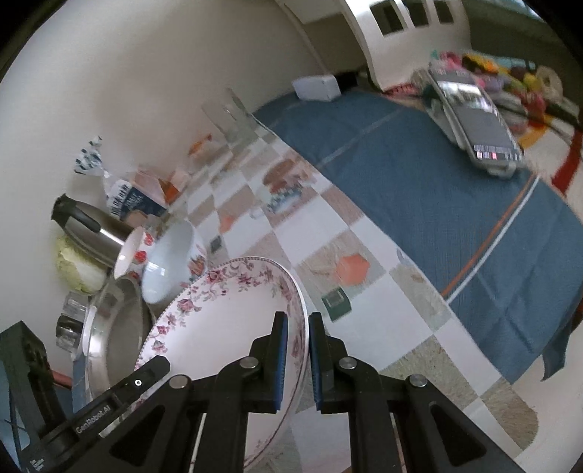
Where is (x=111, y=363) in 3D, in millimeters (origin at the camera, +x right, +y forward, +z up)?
(-315, 256, -209)

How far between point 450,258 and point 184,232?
0.300m

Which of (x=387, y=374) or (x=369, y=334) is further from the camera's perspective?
(x=369, y=334)

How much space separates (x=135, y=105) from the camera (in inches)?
15.94

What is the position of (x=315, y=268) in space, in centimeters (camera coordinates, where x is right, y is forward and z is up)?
(2.2, 20.7, -2.9)

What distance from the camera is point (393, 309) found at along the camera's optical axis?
15.4 cm

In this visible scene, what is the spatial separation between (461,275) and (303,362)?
0.136m

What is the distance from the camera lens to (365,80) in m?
0.386

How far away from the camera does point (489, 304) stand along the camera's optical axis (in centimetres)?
11.6

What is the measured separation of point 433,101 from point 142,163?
65.5cm

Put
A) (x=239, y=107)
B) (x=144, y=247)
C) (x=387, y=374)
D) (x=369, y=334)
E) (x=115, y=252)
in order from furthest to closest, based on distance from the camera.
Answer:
(x=115, y=252) → (x=239, y=107) → (x=144, y=247) → (x=369, y=334) → (x=387, y=374)

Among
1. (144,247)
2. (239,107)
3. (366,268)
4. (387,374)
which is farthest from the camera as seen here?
(239,107)

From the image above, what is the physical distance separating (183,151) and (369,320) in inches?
23.48

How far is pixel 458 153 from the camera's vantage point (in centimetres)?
19.4

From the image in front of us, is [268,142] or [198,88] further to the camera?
[198,88]

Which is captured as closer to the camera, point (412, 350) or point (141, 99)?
point (412, 350)

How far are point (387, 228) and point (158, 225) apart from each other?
0.484 m

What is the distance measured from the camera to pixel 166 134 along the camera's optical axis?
490 millimetres

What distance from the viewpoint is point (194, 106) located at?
18.82 inches

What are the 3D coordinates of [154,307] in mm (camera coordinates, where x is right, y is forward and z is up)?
(-162, 224, -79)

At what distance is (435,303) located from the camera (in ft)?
0.458

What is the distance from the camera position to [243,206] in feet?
1.046

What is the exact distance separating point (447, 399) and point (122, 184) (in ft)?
1.953
